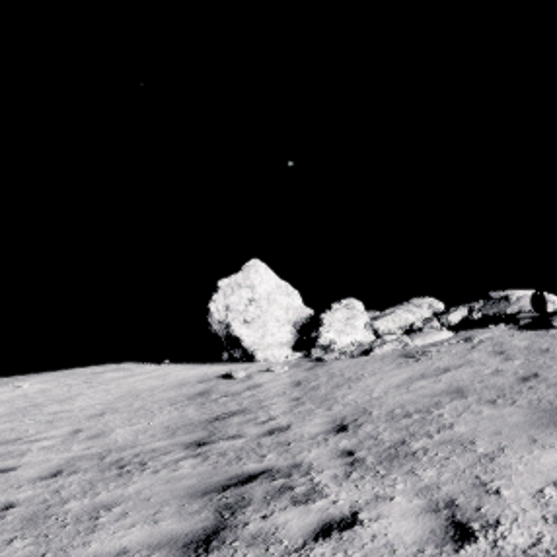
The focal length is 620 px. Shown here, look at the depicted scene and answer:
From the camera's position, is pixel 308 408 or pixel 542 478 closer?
pixel 542 478

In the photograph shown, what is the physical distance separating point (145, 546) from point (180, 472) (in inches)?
94.1

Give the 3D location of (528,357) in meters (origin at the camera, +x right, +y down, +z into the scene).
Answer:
(4.62, 1.54, 11.61)

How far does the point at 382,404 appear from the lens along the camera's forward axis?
10.1m

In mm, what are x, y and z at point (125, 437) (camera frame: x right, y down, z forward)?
(-2649, 2801, 10468)

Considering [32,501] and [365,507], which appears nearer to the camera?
[365,507]

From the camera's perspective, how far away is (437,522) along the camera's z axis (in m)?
5.05

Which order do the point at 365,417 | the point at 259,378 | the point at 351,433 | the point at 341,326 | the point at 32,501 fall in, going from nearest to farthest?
the point at 32,501 < the point at 351,433 < the point at 365,417 < the point at 259,378 < the point at 341,326

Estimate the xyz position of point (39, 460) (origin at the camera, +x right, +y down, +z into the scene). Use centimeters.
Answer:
(-371, 288, 934)

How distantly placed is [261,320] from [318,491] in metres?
11.9

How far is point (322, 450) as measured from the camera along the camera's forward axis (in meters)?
7.84

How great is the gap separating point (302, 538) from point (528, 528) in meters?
1.77

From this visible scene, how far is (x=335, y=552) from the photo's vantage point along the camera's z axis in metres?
4.70

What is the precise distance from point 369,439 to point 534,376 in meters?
3.50

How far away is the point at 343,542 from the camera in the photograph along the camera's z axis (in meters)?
4.87

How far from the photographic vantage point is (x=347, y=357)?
605 inches

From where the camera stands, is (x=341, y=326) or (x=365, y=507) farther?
(x=341, y=326)

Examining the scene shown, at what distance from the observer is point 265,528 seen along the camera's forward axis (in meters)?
5.37

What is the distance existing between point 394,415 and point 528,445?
2.70 metres

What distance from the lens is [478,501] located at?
211 inches

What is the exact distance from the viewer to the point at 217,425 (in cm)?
1045

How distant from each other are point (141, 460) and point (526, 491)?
5.30 meters

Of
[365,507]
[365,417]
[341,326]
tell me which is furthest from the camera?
[341,326]
